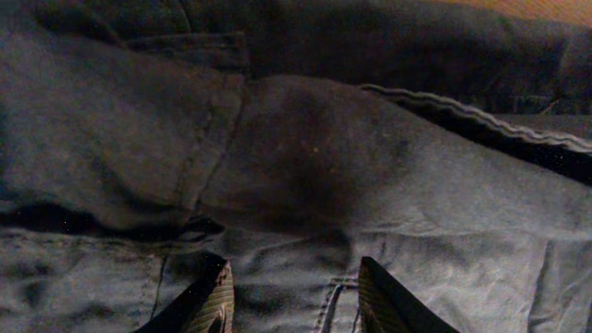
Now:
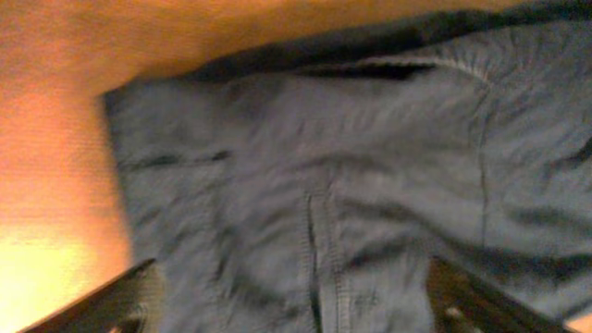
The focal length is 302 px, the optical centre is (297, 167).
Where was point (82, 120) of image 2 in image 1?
out of view
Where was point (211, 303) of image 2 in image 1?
out of view
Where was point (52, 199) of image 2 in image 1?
out of view
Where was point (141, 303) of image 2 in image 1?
on the gripper
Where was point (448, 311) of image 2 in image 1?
on the gripper
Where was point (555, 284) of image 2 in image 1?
out of view
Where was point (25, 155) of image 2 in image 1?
out of view
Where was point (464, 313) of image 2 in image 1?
on the gripper
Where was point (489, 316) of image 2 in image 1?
on the gripper
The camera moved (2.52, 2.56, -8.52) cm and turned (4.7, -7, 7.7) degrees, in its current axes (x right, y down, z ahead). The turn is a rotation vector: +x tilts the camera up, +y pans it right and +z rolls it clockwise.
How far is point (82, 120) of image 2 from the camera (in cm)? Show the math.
In image 1: out of view, so can't triangulate
Estimated depth ~ 15.5 cm
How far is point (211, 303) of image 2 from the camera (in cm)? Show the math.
In image 1: out of view, so can't triangulate
Estimated depth ~ 17.7 cm
